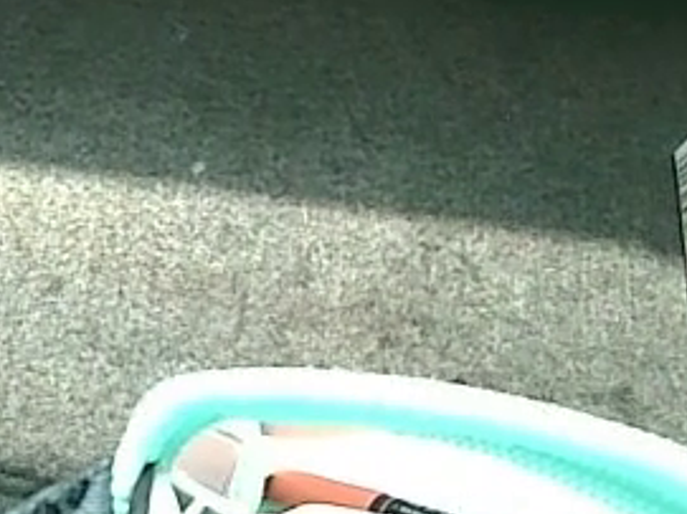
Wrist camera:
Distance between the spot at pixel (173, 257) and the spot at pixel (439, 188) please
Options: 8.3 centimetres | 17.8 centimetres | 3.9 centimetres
8.3 centimetres
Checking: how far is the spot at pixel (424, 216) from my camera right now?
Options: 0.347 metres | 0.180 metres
0.347 metres
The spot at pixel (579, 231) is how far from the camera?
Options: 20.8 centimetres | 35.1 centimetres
35.1 centimetres
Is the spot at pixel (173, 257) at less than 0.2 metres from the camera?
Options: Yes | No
No
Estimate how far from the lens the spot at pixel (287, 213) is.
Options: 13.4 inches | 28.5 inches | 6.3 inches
13.4 inches
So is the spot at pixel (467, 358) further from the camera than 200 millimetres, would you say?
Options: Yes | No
Yes
